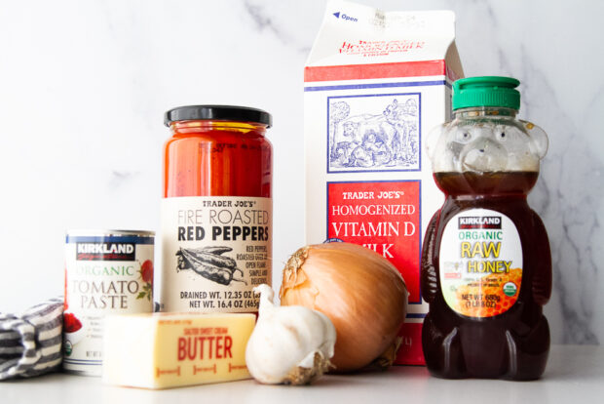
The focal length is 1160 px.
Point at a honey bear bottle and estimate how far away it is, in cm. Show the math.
Position in the image: (485, 241)
Edges: (485, 77), (485, 376)
Apparent span = 376 - 77 = 299 px
Actual span: about 17.6 cm
Depth = focal length * actual span / apparent span = 1160 * 17.6 / 299 = 68.3 cm
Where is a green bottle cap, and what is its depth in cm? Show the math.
Position in the image: (486, 93)
Edges: (453, 93), (519, 93)
Apparent span = 519 - 453 = 66 px
Actual span: about 4.0 cm
Depth = focal length * actual span / apparent span = 1160 * 4.0 / 66 = 70.3 cm
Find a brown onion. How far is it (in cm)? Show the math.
Position in the image: (350, 299)
Edges: (303, 247), (396, 350)
Apparent span = sqrt((396 - 303)^2 + (350 - 247)^2) = 139 px
Actual span: about 8.4 cm
Depth = focal length * actual span / apparent span = 1160 * 8.4 / 139 = 70.1 cm
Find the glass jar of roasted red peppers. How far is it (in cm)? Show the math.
Position in the image: (215, 209)
Edges: (209, 310), (221, 105)
Apparent span = sqrt((221 - 209)^2 + (310 - 105)^2) = 205 px
Actual span: about 13.0 cm
Depth = focal length * actual span / apparent span = 1160 * 13.0 / 205 = 73.6 cm
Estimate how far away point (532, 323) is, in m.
0.68
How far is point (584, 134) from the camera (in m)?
0.88
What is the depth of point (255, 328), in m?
0.67
